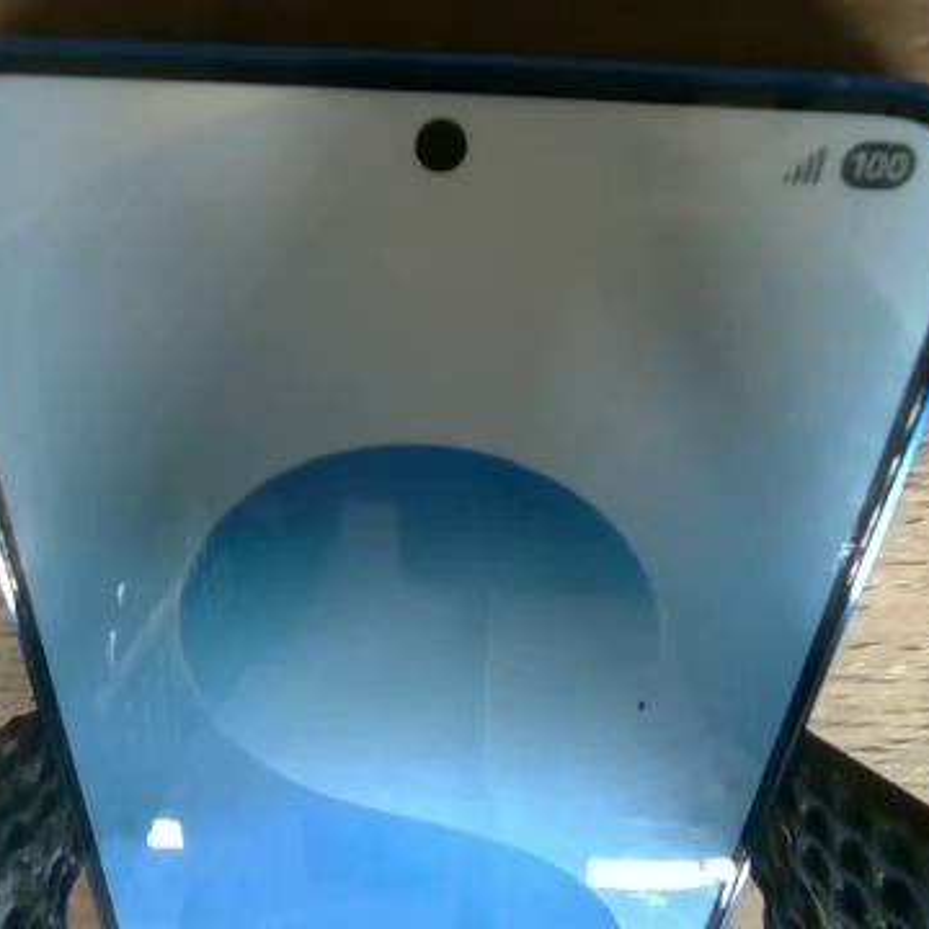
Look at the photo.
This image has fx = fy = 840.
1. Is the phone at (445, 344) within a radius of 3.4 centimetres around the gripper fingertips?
no
